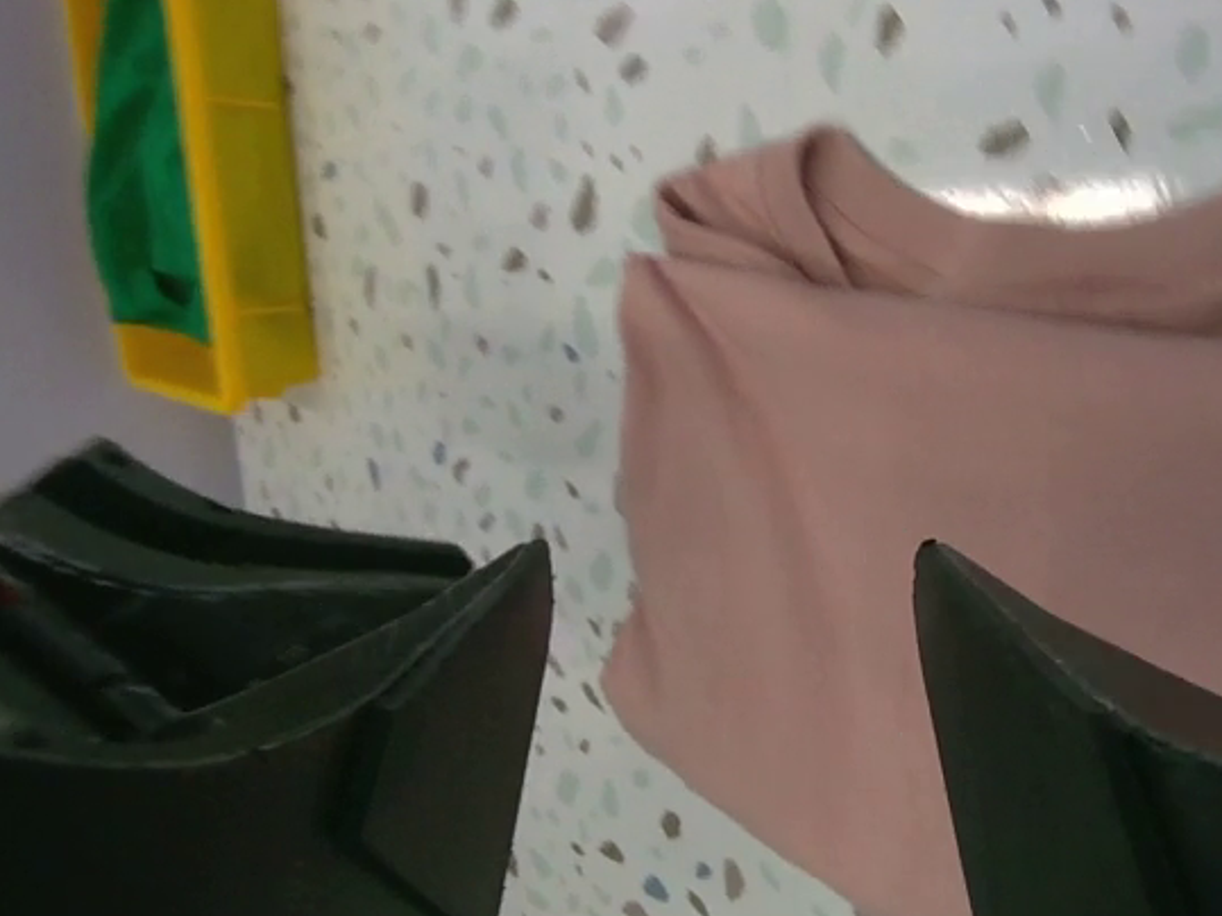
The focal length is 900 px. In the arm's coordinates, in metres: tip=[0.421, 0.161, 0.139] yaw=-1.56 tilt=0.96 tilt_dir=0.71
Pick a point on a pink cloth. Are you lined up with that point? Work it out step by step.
Pink cloth: pixel (1161, 420)
Spot straight below the gripper: (1039, 461)
Offset right in the image ≈ 0.030 m
Offset up in the image ≈ 0.015 m
Image right, in the arm's axes = (cos(yaw), sin(yaw)) = (cos(-1.56), sin(-1.56)) = (0.011, -1.000)
Image up, in the arm's axes = (-sin(yaw), cos(yaw)) = (1.000, 0.011)
Move = offset right · image right + offset up · image up = 0.030 · (0.011, -1.000) + 0.015 · (1.000, 0.011) = (0.015, -0.030) m
New position = tip + move = (0.421, 0.161) + (0.015, -0.030) = (0.436, 0.131) m
Distance to move = √(0.015² + (-0.030)²) = 0.034 m
Lined up (within 0.02 m)? 0.034 ≥ 0.02, so no
